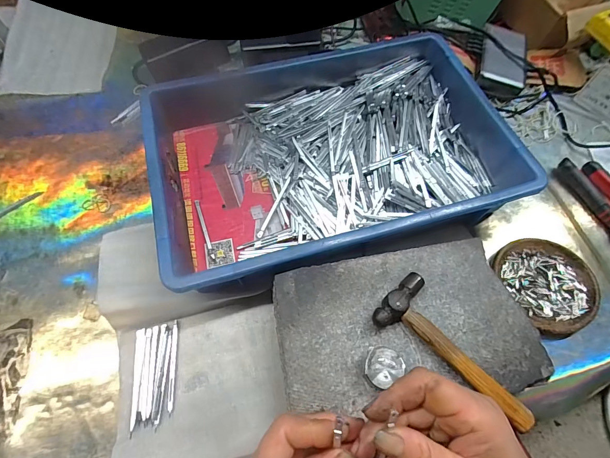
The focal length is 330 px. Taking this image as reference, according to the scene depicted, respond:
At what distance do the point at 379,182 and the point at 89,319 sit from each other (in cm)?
38.3

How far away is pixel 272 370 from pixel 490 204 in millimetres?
299

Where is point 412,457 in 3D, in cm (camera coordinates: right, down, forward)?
(6.3, 13.5, 19.1)

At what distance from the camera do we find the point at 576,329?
14.17 inches

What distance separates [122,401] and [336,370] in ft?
0.741

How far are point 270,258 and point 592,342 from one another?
371mm

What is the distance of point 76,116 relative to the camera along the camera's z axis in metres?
0.517

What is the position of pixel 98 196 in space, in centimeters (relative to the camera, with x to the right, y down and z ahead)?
(-28.1, -4.5, 45.0)

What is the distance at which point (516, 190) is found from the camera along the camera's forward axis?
0.363 meters

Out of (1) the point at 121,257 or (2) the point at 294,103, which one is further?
(2) the point at 294,103

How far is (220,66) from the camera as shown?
55.5cm

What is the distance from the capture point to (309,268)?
348 millimetres

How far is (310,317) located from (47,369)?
29.1 centimetres

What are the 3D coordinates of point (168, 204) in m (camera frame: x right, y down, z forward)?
(-0.152, -0.027, 0.367)

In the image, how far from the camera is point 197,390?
344 millimetres

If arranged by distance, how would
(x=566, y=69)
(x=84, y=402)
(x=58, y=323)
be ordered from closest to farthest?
(x=84, y=402) → (x=58, y=323) → (x=566, y=69)

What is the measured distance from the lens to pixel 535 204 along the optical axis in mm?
444

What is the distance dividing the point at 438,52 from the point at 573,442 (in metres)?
0.916

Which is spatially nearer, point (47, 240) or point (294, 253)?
point (294, 253)

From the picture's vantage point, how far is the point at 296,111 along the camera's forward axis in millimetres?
479

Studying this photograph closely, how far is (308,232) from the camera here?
406 millimetres

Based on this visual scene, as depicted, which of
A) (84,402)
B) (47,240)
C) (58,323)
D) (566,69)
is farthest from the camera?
(566,69)
